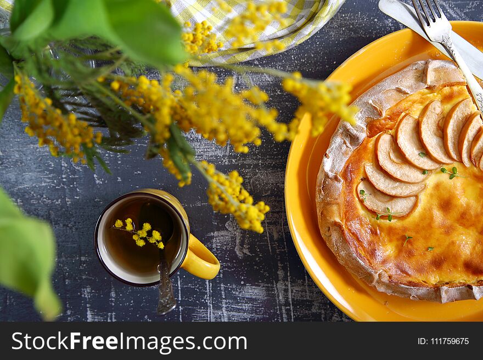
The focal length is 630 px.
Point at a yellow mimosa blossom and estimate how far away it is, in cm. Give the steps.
Position in the image: (222, 109)
Edge pixels: (174, 70), (260, 131)
Span in pixels = √((260 - 174)² + (131 - 70)²) = 105 px
Physical span ≈ 6.6 cm
Distance = focal length · physical span / span in pixels = 630 · 6.6 / 105 = 39.6 cm
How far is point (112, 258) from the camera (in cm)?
56.5
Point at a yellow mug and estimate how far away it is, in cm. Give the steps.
Position in the image: (183, 250)
Edge pixels: (96, 226), (219, 261)
Span in pixels = √((219 - 96)² + (261 - 226)²) = 128 px
Physical span ≈ 11.5 cm
Distance = focal length · physical span / span in pixels = 630 · 11.5 / 128 = 56.6 cm
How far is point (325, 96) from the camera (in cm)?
36.6
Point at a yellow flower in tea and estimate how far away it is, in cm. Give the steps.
Position in the image: (141, 233)
Edge pixels: (115, 221), (163, 244)
Span in pixels = √((163 - 115)² + (244 - 221)²) = 53 px
Physical span ≈ 4.8 cm
Distance = focal length · physical span / span in pixels = 630 · 4.8 / 53 = 57.1 cm
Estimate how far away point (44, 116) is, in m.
0.415
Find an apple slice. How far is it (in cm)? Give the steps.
Position in the image: (456, 126)
Edge pixels: (449, 156), (465, 98)
Span in pixels = √((465 - 449)² + (156 - 98)²) = 60 px
Physical span ≈ 5.7 cm
Distance = focal length · physical span / span in pixels = 630 · 5.7 / 60 = 59.9 cm
